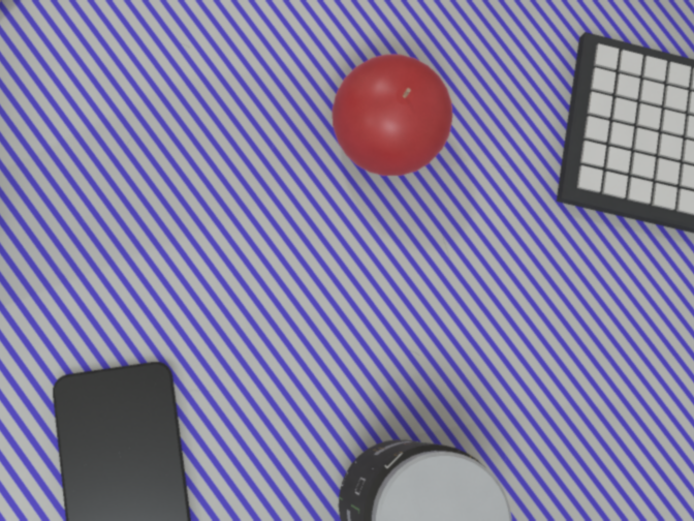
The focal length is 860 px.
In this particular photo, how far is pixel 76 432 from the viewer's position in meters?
0.54

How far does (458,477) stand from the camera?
1.529 ft

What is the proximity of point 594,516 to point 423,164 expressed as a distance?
0.875 ft

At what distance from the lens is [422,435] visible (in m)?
0.58

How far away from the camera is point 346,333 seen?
1.924 ft

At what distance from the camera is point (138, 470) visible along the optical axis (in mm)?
541

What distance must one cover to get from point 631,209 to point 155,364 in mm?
351

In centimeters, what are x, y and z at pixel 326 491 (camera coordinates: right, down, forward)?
(-1.3, 15.2, 56.6)

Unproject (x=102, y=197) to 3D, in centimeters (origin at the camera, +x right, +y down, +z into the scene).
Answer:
(-16.5, -4.2, 57.5)

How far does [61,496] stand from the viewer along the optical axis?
0.54 m

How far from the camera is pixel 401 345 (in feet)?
1.94

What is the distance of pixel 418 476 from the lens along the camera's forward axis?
463 mm

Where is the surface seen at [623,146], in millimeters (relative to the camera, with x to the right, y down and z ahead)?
(200, -83, 627)

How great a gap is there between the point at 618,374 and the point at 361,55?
29.2 centimetres

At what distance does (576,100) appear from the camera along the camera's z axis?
63.1 cm
